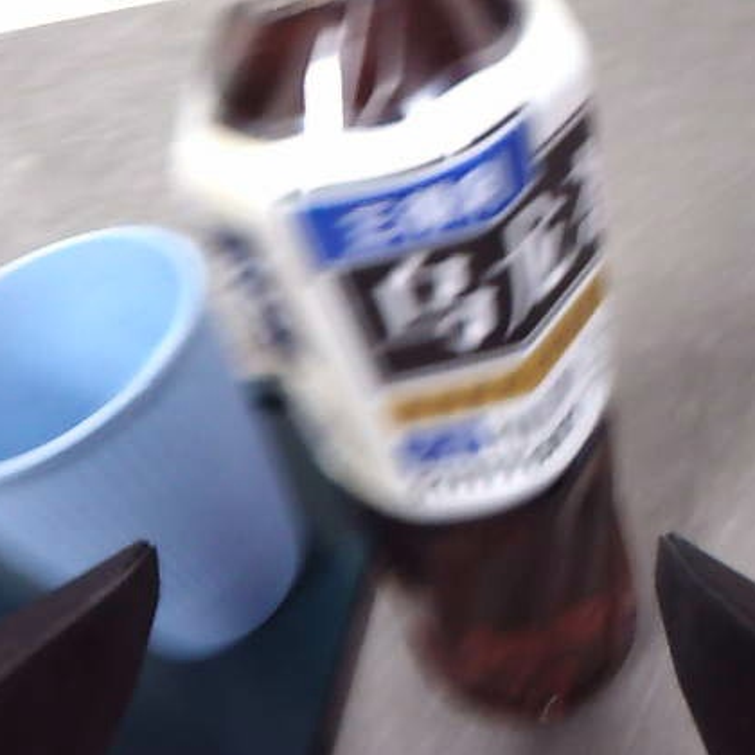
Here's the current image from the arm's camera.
Q1. compared to the blue cup at (58, 362), is the bottle at (385, 137) closer to or farther from the camera?
A1. closer

Q2. In the image, which vertical direction moves the gripper away from the bottle at (385, 137)?
A2. down

Q3. Compared with the blue cup at (58, 362), is the bottle at (385, 137) on the right or the left in the picture?
A3. right

Q4. is the bottle at (385, 137) down or up from the blue cup at (58, 362) in the photo? one word answer
A4. up

